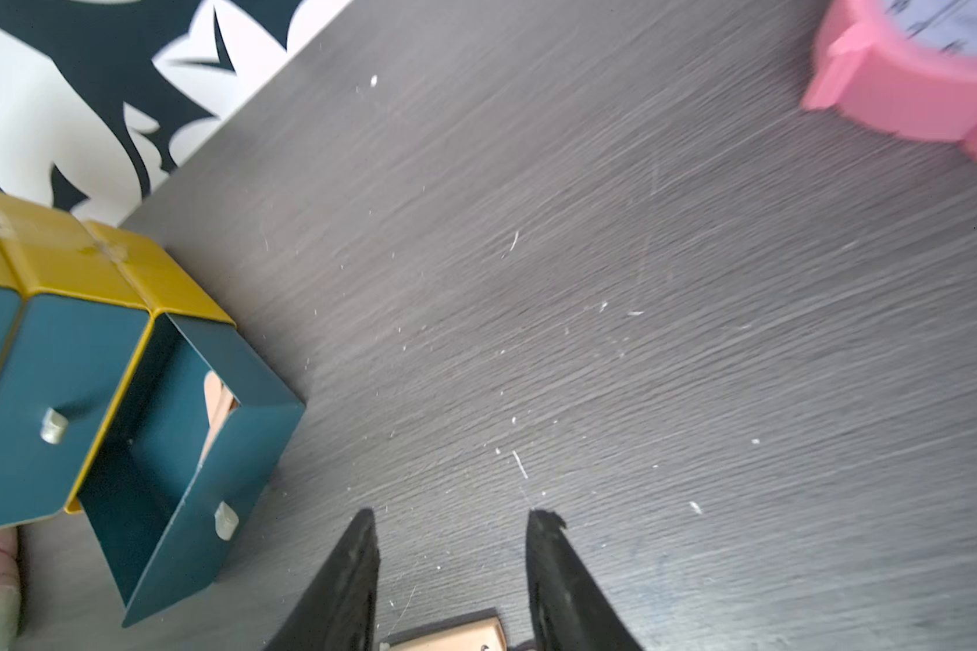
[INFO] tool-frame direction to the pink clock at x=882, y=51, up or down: Up.
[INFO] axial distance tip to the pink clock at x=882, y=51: 0.13 m.
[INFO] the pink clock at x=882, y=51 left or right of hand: Right.
